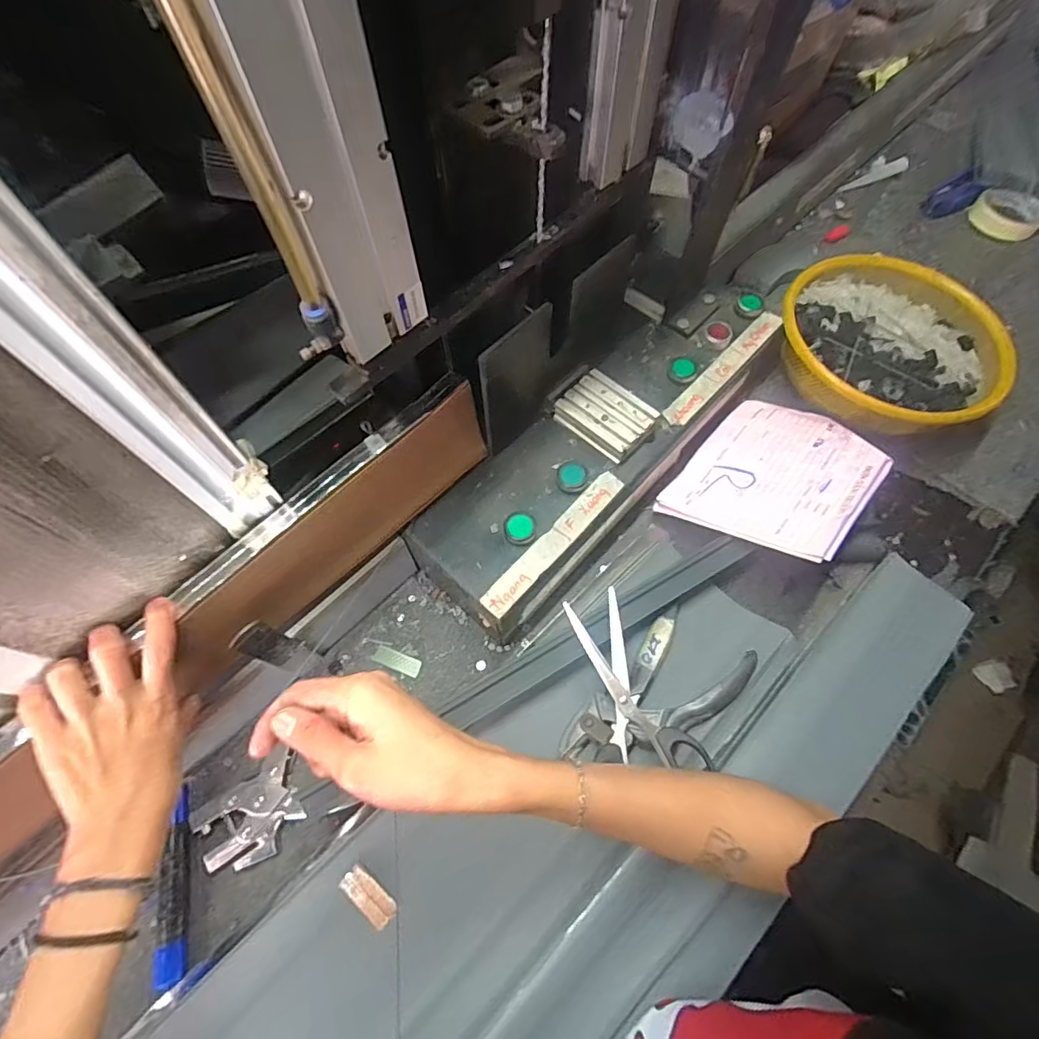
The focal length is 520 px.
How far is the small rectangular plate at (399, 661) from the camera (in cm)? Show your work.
Edge pixels: (374, 652), (420, 672)
Physical span parallel to the image plane ≈ 4.7 cm
Span in the image = √((420 - 374)² + (672 - 652)²) = 50 px
Depth = focal length · physical span / span in the image = 520 · 4.7 / 50 = 48.9 cm
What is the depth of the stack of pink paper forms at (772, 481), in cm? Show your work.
Edge pixels: (653, 508), (891, 460)
Physical span parallel to the image plane ≈ 24.5 cm
Span in the image = √((891 - 653)² + (508 - 460)²) = 243 px
Depth = focal length · physical span / span in the image = 520 · 24.5 / 243 = 52.4 cm
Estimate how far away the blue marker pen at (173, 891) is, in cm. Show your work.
Edge pixels: (183, 785), (179, 983)
Physical span parallel to the image plane ≈ 15.2 cm
Span in the image = √((183 - 179)² + (983 - 785)²) = 198 px
Depth = focal length · physical span / span in the image = 520 · 15.2 / 198 = 39.9 cm
